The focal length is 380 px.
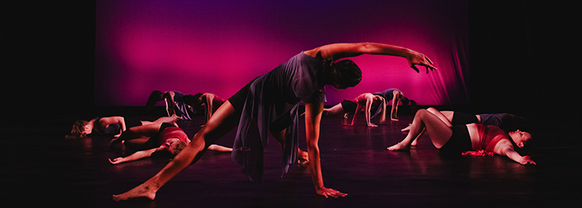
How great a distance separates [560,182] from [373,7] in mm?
6968

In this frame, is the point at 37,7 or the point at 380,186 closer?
the point at 380,186

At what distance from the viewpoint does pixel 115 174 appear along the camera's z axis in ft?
8.02

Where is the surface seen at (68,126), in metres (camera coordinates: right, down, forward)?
(-3.20, 0.33, 5.52)

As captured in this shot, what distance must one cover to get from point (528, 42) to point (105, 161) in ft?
27.9

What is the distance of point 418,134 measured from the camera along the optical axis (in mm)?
3268

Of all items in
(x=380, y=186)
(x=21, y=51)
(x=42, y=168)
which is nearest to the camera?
(x=380, y=186)

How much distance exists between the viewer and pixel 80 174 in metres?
2.42

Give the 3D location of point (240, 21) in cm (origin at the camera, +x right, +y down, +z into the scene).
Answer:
(-112, -182, 844)

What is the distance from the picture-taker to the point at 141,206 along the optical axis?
1764mm

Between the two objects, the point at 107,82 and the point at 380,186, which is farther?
the point at 107,82

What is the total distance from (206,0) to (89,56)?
9.06 ft

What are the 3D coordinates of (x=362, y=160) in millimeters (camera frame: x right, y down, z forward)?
(548, 432, 2941)

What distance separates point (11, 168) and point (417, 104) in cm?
788

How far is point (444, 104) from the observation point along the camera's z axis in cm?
884

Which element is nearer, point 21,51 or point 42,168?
point 42,168

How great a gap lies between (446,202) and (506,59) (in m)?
8.04

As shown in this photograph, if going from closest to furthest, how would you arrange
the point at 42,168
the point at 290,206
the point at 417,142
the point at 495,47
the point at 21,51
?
the point at 290,206
the point at 42,168
the point at 417,142
the point at 21,51
the point at 495,47

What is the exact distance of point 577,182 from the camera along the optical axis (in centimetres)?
223

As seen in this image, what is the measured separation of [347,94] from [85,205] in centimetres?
723

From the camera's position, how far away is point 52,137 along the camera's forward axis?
4316 mm

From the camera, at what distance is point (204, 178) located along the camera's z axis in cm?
231

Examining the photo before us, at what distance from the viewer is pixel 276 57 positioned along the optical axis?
8484 millimetres
